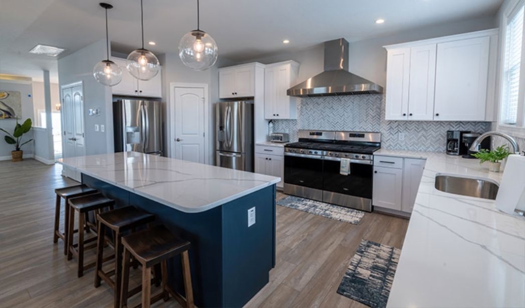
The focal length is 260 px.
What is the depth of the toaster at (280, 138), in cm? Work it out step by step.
Endpoints: (269, 137), (289, 137)
Actual size ≈ 39.4 cm
Size in pixels = 289 − 269 = 20 px
Distance from the camera = focal length × actual size ÷ size in pixels = 260 × 39.4 ÷ 20 = 512.2 cm
